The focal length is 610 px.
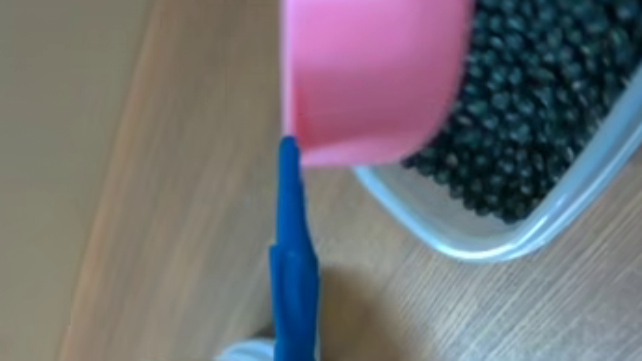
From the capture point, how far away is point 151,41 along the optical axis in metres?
0.538

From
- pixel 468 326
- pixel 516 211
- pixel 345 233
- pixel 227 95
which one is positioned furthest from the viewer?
pixel 227 95

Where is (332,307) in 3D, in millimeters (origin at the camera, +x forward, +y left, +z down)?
(416, -7, 88)

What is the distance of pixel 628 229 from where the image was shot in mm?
282

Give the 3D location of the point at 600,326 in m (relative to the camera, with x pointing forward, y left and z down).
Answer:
(0.294, -0.135, 0.071)

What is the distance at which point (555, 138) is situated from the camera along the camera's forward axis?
0.860 feet

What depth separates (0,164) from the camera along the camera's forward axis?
538mm

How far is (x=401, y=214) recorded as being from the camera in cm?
27.9

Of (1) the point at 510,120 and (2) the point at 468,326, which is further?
(2) the point at 468,326

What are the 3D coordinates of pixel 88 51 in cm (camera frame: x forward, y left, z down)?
(52.5, 20.5, -11.4)

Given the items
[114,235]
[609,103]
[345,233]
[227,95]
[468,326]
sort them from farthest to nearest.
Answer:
[114,235] → [227,95] → [345,233] → [468,326] → [609,103]

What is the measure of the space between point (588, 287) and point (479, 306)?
0.063 metres

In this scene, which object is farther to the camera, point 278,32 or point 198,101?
point 198,101

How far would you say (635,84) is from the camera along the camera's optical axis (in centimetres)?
20.7

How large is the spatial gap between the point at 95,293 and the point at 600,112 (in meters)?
0.576

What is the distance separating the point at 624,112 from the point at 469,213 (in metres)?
0.090

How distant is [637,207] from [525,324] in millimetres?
85

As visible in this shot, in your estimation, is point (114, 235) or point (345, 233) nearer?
point (345, 233)

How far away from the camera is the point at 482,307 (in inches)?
13.26

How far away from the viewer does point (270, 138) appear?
17.41 inches

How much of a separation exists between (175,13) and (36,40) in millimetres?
116

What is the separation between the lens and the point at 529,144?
0.905 ft

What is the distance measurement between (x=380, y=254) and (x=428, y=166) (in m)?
0.103
